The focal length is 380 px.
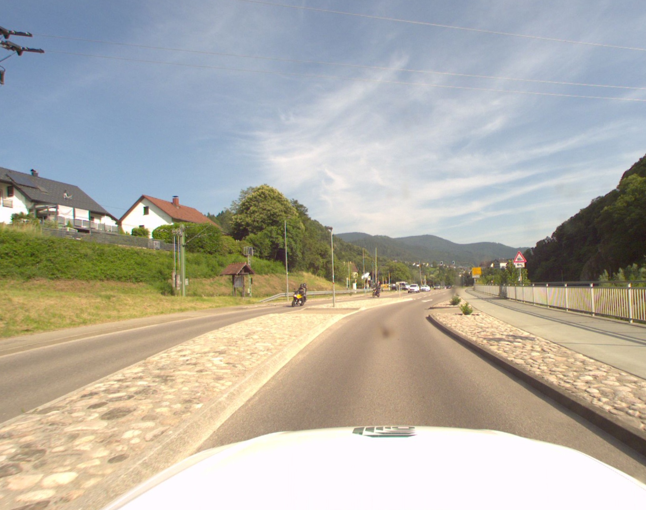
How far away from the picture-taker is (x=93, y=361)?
8541 mm

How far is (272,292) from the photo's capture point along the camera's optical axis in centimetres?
5932

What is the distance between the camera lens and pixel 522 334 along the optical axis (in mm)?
9225

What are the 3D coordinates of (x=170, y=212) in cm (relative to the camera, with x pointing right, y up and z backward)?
(-2420, 675, -6741)

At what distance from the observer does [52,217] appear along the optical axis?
51074mm

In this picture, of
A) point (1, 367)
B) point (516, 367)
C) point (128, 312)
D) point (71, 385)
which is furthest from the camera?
point (128, 312)

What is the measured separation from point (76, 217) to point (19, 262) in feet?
61.4

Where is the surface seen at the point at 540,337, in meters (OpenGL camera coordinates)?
(5.42, -2.00, -8.64)

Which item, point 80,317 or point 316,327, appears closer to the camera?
point 316,327

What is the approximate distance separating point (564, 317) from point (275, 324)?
1064cm

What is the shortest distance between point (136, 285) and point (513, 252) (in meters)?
36.0

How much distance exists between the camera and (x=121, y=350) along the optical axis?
1003 cm

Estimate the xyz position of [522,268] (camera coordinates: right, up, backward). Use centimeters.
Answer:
(1305, -84, -2313)

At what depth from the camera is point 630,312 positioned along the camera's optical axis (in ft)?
31.4

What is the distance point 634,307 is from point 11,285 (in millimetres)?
39037

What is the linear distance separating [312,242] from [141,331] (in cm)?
6576

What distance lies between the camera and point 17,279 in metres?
32.9

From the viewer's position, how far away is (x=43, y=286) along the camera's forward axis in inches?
1342

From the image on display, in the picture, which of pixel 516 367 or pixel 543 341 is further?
pixel 543 341

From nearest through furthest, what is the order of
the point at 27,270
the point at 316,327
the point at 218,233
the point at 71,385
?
1. the point at 71,385
2. the point at 316,327
3. the point at 27,270
4. the point at 218,233

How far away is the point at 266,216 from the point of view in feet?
241

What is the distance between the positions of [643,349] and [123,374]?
8.67 m
